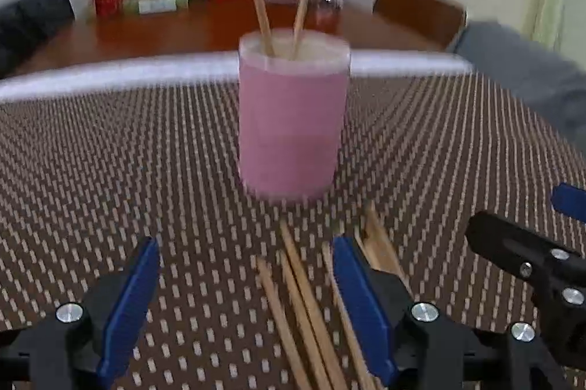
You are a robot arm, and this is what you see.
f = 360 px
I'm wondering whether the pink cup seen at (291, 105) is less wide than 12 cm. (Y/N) Y
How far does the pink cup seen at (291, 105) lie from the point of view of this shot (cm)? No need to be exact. 23 cm
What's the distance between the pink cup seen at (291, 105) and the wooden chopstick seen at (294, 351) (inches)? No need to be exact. 6 in
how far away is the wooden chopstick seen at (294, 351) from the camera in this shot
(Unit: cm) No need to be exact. 17 cm
